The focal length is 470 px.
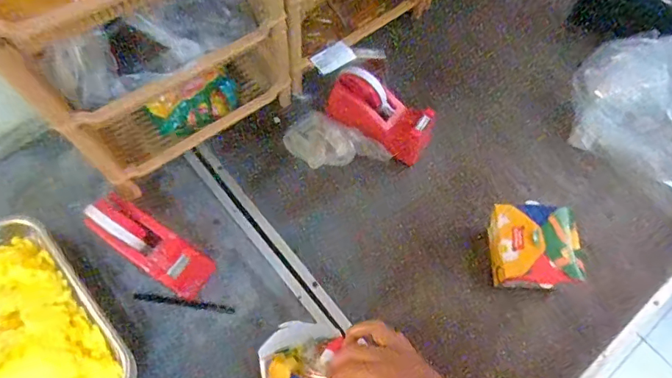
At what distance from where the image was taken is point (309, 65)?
0.710 m

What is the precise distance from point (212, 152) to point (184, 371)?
0.309 m

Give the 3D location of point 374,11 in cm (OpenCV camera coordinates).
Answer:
(6.4, -29.5, 78.1)

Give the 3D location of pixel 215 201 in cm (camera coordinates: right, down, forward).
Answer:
(-17.5, 1.9, 67.9)

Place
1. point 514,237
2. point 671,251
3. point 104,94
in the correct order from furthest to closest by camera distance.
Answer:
point 671,251 → point 514,237 → point 104,94

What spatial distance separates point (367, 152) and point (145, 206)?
323 millimetres

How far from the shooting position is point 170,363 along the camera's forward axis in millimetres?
604

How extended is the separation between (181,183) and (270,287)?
0.660 feet

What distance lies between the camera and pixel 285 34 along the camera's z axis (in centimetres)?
61.8

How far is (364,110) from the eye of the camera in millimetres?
686

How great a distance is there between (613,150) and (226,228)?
591mm

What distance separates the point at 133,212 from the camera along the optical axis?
58.9cm

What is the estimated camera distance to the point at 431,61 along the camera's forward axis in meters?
0.826

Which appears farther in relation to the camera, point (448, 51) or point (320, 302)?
point (448, 51)

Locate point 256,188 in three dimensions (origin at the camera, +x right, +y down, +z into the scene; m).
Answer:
(-0.118, -0.001, 0.692)

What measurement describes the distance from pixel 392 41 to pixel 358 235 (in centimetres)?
36.0

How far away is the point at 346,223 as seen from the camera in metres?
0.667

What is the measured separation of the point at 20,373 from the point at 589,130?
0.840 metres

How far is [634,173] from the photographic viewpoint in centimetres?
70.1

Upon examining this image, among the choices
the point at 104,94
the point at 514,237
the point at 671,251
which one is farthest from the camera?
the point at 671,251

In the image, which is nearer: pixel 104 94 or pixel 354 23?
pixel 104 94

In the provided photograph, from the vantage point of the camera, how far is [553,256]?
593 millimetres
